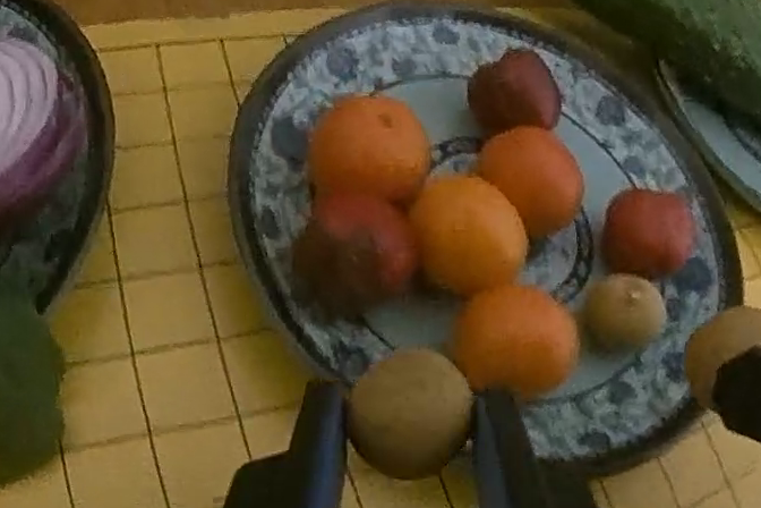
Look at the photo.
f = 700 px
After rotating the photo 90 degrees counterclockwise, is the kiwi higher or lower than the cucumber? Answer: Lower
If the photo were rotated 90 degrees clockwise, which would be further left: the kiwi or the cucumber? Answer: The kiwi
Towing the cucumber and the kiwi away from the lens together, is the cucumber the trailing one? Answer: No
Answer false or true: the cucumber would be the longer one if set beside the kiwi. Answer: True
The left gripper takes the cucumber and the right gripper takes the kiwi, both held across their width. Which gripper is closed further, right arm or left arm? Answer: Right arm
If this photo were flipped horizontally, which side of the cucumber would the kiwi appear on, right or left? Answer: Right
